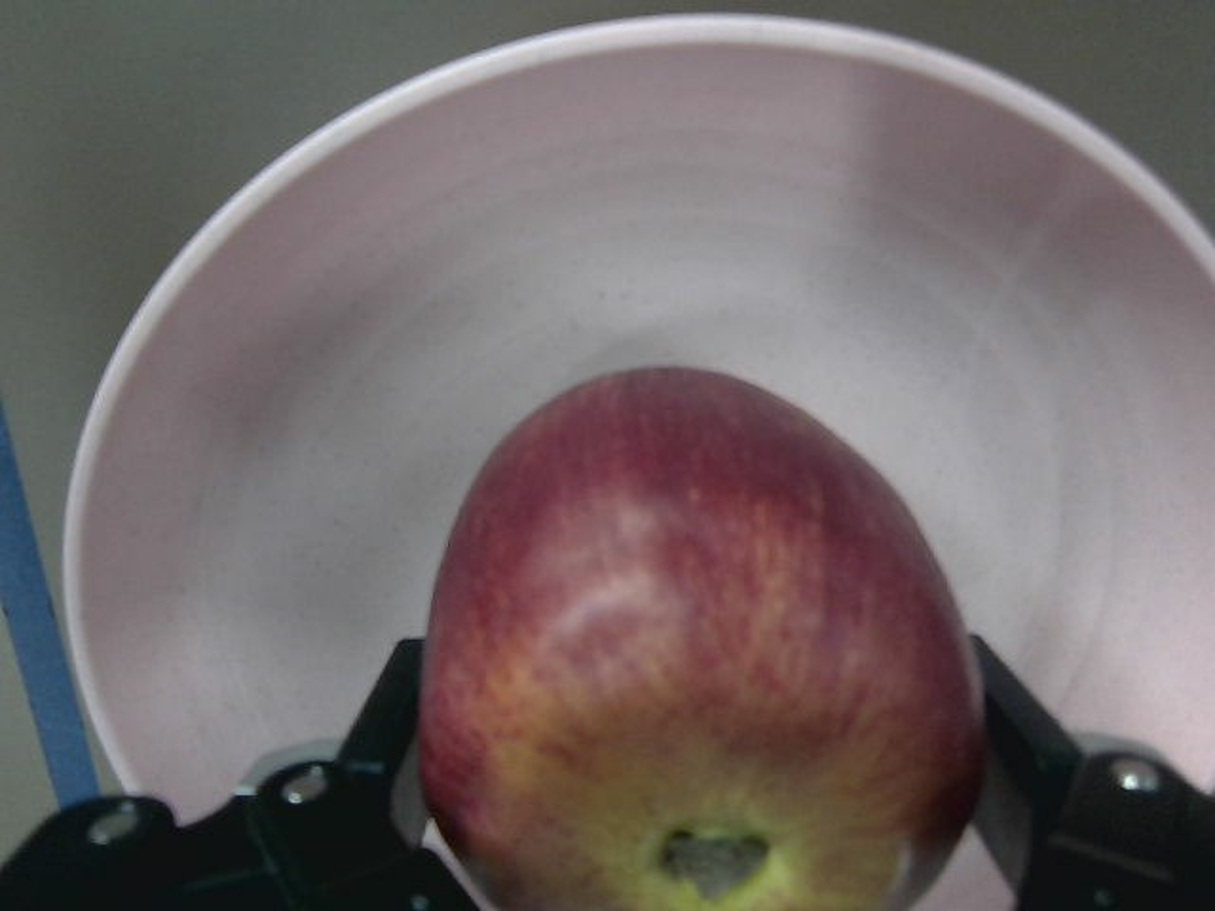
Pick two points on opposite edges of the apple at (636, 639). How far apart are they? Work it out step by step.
True size ≈ 6.4 cm
Edge pixels: (428, 639), (965, 639)
Size in pixels = 965 - 428 = 537 px
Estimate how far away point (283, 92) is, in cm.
13.3
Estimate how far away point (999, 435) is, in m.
0.15
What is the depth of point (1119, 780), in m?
0.10
